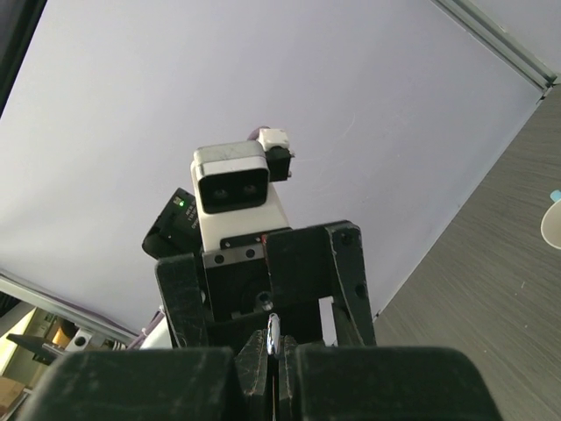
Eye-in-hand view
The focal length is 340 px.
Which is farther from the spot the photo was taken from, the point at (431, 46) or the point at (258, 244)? The point at (431, 46) is the farther one.
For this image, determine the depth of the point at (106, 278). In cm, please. I'd say 69.8 centimetres.
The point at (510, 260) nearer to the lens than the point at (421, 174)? yes
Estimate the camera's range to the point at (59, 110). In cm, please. About 58.7 centimetres.
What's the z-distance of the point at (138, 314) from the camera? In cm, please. Approximately 73.4 centimetres.
